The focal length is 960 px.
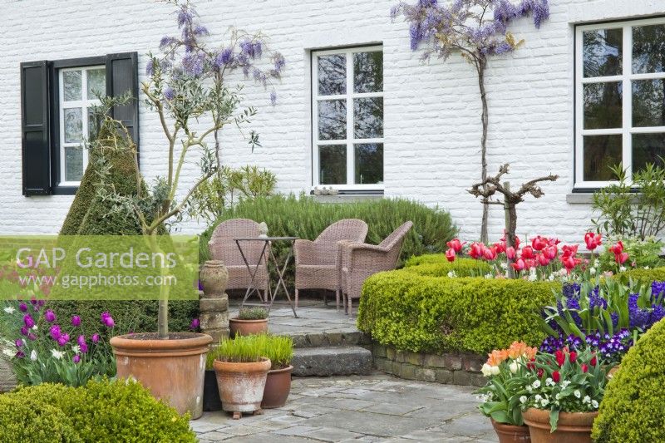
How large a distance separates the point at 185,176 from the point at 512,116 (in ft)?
13.6

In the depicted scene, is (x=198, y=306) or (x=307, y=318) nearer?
(x=198, y=306)

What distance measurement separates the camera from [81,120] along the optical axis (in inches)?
487

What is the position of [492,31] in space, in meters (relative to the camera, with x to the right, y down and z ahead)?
(1.58, -1.88, 9.49)

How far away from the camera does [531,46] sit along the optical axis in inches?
370

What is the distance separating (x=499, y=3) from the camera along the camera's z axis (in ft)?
31.1

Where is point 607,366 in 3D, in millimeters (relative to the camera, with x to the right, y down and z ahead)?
(1279, 673, 4469)

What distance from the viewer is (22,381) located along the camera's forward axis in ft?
19.1

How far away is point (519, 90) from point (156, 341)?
5324 millimetres

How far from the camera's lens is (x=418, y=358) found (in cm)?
696

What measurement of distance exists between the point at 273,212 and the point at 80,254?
3.92m

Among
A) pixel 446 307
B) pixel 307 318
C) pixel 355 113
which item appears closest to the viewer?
pixel 446 307

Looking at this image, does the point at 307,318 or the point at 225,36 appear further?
the point at 225,36

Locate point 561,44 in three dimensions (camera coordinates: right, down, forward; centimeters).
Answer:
(221, -170, 924)

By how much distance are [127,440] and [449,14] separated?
699 cm

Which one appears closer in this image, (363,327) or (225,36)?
(363,327)

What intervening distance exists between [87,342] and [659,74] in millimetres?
5861

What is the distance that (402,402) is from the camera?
242 inches

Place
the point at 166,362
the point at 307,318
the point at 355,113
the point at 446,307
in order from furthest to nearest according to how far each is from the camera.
the point at 355,113
the point at 307,318
the point at 446,307
the point at 166,362

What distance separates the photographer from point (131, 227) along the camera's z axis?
20.3 feet

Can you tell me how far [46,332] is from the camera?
610 cm

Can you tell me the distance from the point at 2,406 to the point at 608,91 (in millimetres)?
7188

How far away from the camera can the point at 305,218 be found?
9547mm
